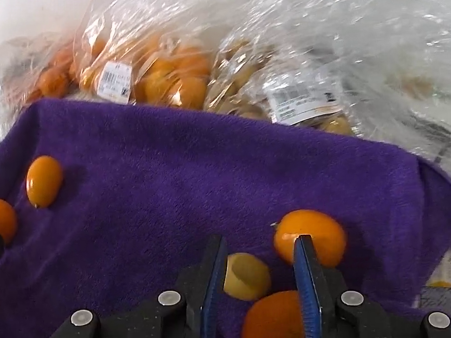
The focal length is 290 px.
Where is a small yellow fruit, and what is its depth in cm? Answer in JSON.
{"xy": [248, 277], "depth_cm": 13.1}
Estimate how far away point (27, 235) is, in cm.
16.8
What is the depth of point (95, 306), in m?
0.138
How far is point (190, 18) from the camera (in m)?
0.242
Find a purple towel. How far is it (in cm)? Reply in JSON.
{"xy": [153, 181], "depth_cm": 19.2}
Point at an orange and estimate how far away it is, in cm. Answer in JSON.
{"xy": [329, 236], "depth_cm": 13.2}
